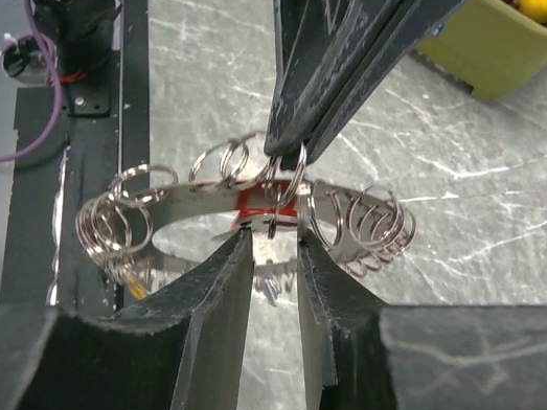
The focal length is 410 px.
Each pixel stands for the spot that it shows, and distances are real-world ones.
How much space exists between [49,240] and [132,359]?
0.49m

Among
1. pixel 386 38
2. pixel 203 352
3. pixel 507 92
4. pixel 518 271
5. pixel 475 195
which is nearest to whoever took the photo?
pixel 203 352

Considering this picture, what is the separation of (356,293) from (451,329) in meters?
0.06

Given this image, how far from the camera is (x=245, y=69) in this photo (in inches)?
24.49

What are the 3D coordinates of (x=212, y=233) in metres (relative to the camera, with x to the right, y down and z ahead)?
(-0.075, 0.035, 0.514)

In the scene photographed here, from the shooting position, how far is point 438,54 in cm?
64.7

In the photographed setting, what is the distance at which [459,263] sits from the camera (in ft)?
1.80

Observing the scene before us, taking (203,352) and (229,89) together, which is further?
(229,89)

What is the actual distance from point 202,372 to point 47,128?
1.685 ft

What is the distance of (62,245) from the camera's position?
47.8 centimetres

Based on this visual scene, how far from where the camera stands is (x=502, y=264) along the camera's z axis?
0.56 meters

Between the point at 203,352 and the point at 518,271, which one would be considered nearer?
the point at 203,352

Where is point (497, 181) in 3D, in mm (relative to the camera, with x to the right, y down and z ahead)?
(343, -36, 613)

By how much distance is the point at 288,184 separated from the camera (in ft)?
0.43

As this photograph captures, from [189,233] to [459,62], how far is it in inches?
19.40

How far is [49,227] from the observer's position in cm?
48.3

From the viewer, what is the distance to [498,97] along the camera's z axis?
65.9cm

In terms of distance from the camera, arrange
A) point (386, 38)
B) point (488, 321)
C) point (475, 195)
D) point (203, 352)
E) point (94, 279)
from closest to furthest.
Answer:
1. point (488, 321)
2. point (203, 352)
3. point (386, 38)
4. point (94, 279)
5. point (475, 195)

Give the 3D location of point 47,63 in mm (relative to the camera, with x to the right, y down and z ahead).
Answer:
(-307, -193, 557)

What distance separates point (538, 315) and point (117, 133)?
1.881 feet

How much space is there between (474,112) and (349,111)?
2.106 ft

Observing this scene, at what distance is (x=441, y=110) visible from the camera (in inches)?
25.65

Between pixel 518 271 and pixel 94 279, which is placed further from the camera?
pixel 518 271
